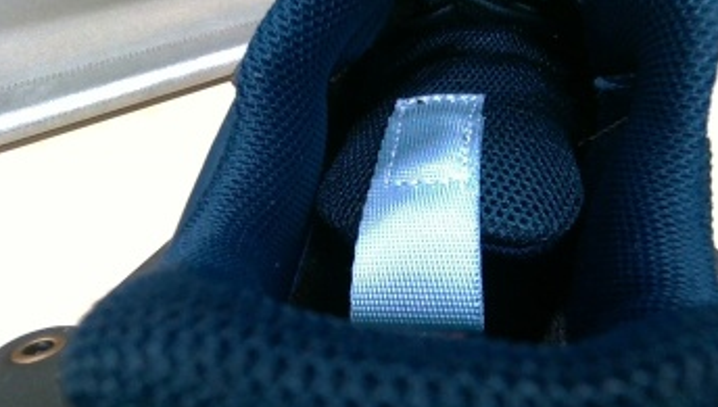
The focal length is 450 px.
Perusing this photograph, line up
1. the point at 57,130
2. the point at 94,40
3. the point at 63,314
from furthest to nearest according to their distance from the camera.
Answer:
the point at 94,40
the point at 57,130
the point at 63,314

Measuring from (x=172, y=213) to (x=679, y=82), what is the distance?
14.6 centimetres

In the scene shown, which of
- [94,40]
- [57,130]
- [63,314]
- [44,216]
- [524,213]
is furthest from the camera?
[94,40]

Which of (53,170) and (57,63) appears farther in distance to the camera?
(57,63)

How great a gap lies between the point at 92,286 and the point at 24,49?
0.122 meters

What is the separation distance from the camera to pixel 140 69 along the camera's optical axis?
0.188 m

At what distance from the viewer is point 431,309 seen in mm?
63

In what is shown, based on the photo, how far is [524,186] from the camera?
7.1 cm

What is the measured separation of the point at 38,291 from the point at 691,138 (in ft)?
0.551

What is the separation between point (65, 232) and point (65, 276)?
0.017 m

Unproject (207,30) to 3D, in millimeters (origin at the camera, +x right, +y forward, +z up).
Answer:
(-66, 205, 76)

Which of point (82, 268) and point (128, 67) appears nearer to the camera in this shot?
point (82, 268)

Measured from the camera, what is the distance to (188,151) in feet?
0.568

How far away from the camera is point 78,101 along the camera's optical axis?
0.176 m

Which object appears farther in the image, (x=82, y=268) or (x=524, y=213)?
(x=82, y=268)

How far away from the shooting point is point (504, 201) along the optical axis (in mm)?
70

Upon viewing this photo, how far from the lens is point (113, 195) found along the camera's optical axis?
16.2cm

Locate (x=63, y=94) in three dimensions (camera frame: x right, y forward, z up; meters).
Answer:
(-0.111, 0.179, 0.041)

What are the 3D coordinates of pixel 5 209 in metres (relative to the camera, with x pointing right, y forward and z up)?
(-0.118, 0.159, -0.002)

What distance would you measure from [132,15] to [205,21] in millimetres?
34

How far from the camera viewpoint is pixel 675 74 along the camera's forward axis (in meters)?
0.063

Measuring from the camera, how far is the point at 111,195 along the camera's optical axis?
0.531 feet

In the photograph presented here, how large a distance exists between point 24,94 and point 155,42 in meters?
0.053
